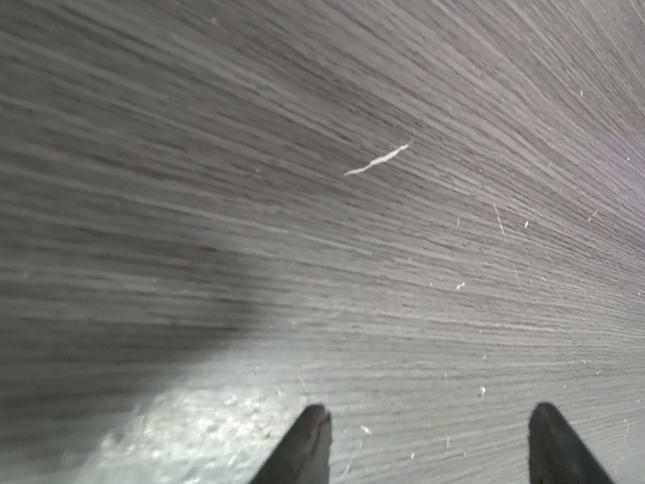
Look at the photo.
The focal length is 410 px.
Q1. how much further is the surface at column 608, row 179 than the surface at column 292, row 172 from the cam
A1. About 0.080 metres

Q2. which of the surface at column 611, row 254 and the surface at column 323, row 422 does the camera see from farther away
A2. The surface at column 611, row 254

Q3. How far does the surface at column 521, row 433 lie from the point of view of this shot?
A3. About 0.202 metres

